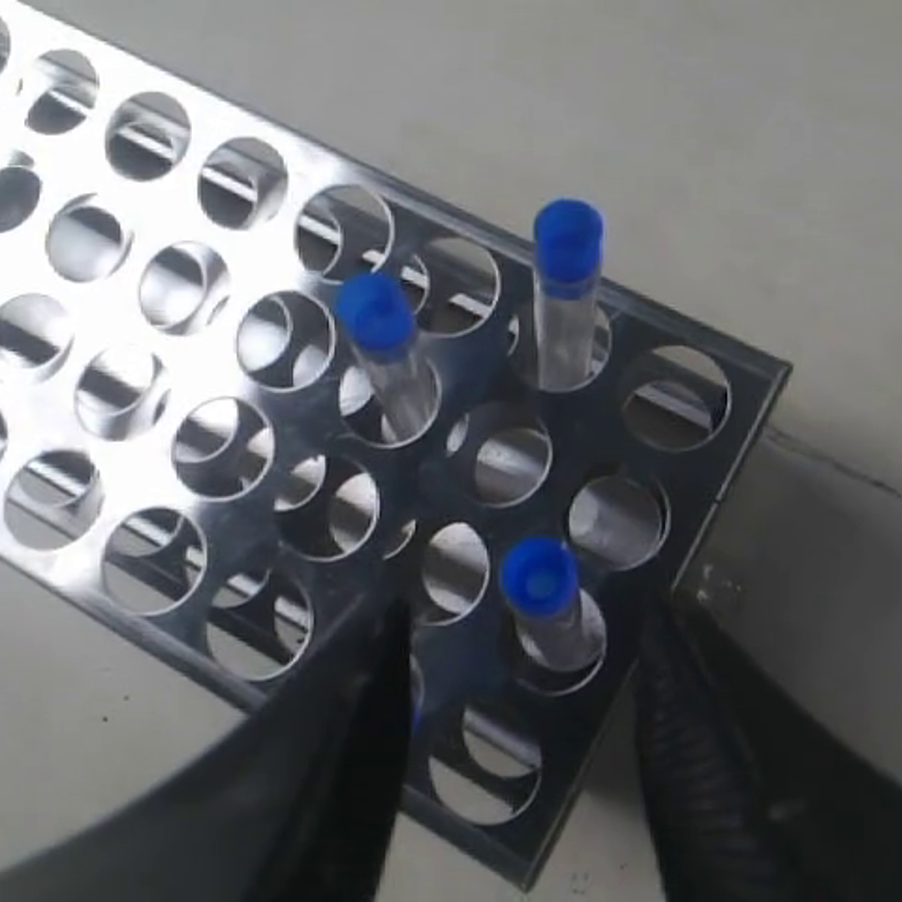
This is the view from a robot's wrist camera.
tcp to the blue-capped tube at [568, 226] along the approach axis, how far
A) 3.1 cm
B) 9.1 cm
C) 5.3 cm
C

